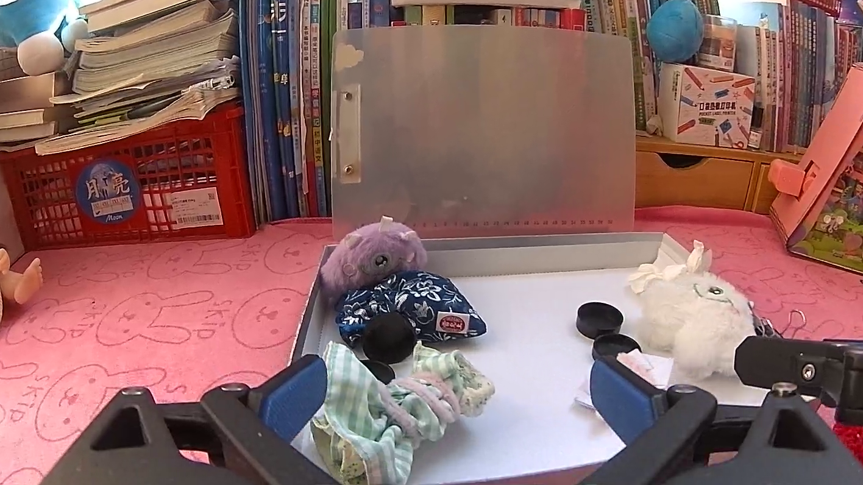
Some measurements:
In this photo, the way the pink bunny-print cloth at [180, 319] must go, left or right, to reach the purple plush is right.
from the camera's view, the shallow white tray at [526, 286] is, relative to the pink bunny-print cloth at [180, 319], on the right.
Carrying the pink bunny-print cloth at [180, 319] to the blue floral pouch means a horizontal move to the right in the frame.
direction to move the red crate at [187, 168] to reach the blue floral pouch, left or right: right
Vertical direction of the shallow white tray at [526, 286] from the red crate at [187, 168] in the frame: down
